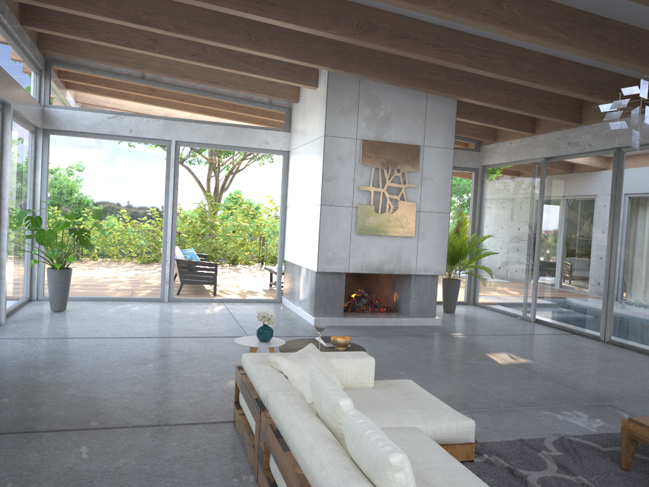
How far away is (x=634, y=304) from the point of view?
24.7 feet

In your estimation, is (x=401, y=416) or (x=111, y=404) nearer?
(x=401, y=416)

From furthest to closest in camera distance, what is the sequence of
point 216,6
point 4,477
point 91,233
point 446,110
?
1. point 91,233
2. point 446,110
3. point 216,6
4. point 4,477

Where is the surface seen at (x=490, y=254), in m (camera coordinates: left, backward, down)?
(-2.87, -9.68, 0.19)

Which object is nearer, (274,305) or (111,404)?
(111,404)

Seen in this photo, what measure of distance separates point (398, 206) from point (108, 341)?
431 centimetres

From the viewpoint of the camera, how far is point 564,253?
8.86m

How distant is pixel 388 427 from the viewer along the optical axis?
3.29 m

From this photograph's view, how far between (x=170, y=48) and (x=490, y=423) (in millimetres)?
6218

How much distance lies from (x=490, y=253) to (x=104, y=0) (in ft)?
22.7

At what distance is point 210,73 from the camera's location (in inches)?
350

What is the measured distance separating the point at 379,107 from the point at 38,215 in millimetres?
5268

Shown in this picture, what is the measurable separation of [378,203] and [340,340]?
3.86 metres

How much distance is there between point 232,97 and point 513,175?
512 centimetres

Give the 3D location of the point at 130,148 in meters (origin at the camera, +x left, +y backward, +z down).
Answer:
(3.15, -9.15, -1.54)

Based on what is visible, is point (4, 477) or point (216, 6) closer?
point (4, 477)

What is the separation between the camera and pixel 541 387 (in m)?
5.44

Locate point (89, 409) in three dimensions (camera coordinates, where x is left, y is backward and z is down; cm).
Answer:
(174, -418, 123)

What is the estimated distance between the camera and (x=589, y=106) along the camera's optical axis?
8.24 metres

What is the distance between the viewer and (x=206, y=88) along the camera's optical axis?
946cm

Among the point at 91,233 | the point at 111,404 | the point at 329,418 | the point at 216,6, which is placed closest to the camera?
the point at 329,418

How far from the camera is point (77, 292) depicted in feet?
29.6

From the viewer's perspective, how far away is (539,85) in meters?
6.80
